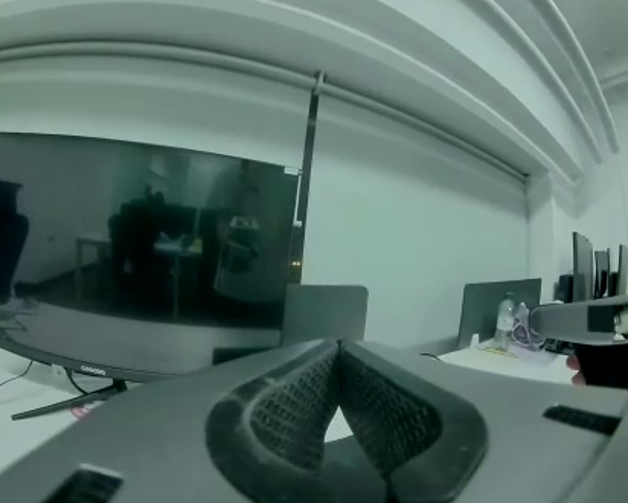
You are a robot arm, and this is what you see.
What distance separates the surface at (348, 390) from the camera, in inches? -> 4.0
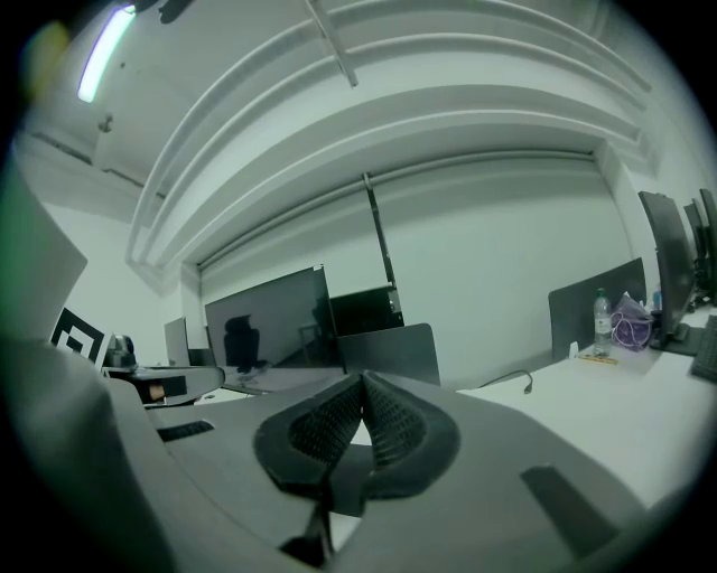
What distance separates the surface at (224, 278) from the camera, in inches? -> 49.5
